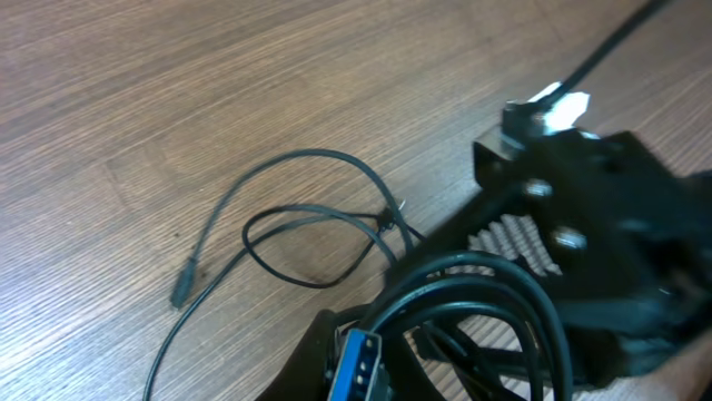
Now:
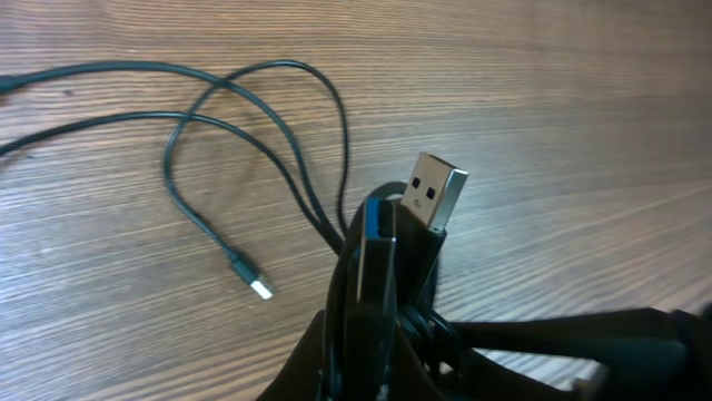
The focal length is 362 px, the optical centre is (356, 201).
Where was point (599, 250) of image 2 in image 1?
hidden
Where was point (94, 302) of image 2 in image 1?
[245, 366]
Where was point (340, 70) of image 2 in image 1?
[341, 135]
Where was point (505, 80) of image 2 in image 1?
[470, 79]
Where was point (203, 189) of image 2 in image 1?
[283, 262]
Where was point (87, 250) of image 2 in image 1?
[227, 333]
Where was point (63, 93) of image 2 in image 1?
[174, 236]
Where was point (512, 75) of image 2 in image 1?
[474, 72]
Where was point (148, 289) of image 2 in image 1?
[275, 345]
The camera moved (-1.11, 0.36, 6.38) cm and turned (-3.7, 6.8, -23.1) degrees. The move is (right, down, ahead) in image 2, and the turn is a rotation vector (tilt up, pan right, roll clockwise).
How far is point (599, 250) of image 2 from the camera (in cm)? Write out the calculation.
Match in image 1: hidden, so can't triangulate
Estimated depth: about 34.8 cm
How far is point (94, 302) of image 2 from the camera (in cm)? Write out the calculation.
Match in image 1: (245, 366)
Lens distortion: small
With the camera's turn undone = (245, 366) rotated by (3.7, -6.8, 23.1) degrees = (146, 281)
Parallax in x = 146 - 94 = 52 px
Pixels from centre = 146 - 356 = -210 px
Depth = (focal length * move right - pixels from centre * move ahead) / parallax = (362 * (-1.11) - (-210) * 6.38) / 52 = (-401.82 - (-1339.8)) / 52 = 937.98 / 52 = 18.0 cm
